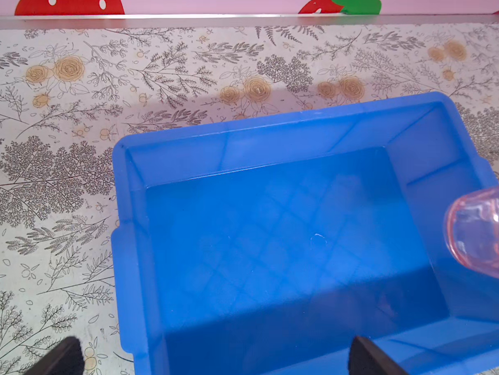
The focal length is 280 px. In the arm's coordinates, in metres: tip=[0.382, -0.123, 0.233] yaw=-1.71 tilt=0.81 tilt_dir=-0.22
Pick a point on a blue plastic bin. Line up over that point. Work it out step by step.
Blue plastic bin: at (277, 239)
Spot straight below the gripper: (197, 317)
Error right in the picture ≈ 0.095 m
Error up in the picture ≈ 0.080 m
Picture right, in the arm's axes = (cos(yaw), sin(yaw)) = (cos(-1.71), sin(-1.71)) = (-0.139, -0.990)
Picture up, in the arm's axes = (-sin(yaw), cos(yaw)) = (0.990, -0.139)
Move = error right × picture right + error up × picture up = 0.095 × (-0.139, -0.990) + 0.080 × (0.990, -0.139) = (0.066, -0.105) m
Target = tip + move = (0.382, -0.123) + (0.066, -0.105) = (0.448, -0.228) m
Distance to move = √(0.066² + (-0.105)²) = 0.124 m
Lined up before the move (within 0.02 m)? 0.124 ≥ 0.02, so no
